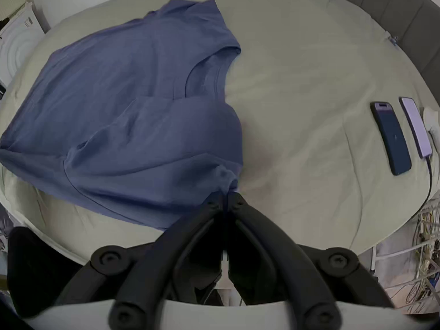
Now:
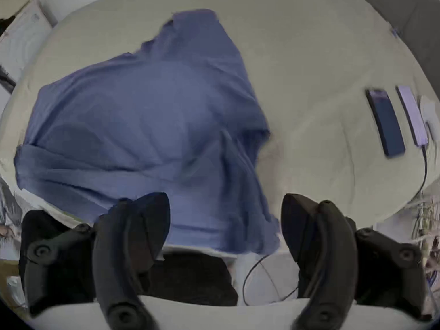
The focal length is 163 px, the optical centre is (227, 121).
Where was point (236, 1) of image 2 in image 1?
[229, 8]
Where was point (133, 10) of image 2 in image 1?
[122, 17]
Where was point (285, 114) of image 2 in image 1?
[285, 135]
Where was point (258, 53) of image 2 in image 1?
[253, 64]
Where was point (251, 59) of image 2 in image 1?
[245, 71]
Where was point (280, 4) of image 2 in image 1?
[276, 13]
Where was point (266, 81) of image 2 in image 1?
[263, 96]
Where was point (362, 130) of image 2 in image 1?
[369, 149]
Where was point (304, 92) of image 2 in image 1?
[306, 108]
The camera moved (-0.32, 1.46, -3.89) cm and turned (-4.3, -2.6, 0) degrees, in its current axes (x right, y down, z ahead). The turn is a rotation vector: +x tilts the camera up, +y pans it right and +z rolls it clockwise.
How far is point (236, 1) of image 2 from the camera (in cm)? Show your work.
Same point in image 1: (229, 8)
Lens distortion: too large to triangulate
Estimated depth ≈ 42.0 cm
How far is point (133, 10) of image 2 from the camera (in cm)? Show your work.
Same point in image 1: (122, 17)
Lens distortion: too large to triangulate
Estimated depth ≈ 44.4 cm
